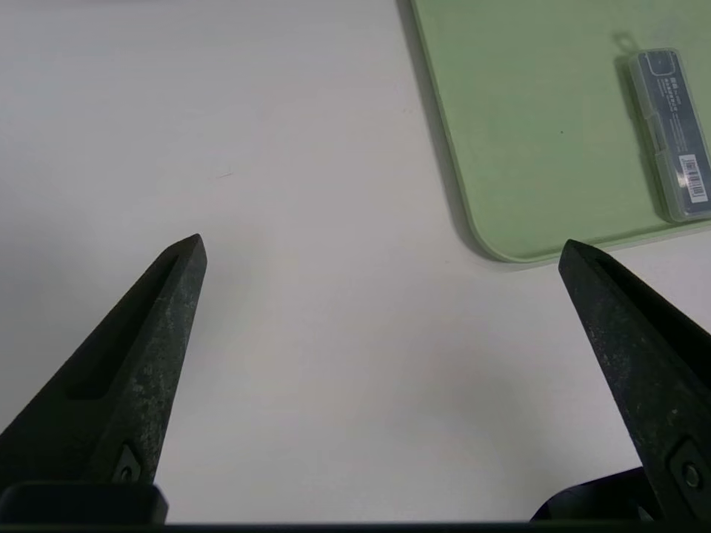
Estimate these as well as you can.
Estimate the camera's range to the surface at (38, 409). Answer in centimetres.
About 7.0cm from the camera.
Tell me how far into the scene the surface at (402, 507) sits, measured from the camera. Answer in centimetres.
28.2cm.
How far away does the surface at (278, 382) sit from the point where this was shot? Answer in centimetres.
28.5cm from the camera.
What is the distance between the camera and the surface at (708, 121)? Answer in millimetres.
Depth: 356mm.
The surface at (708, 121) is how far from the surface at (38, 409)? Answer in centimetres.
About 44.1cm.
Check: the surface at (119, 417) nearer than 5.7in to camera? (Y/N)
Y
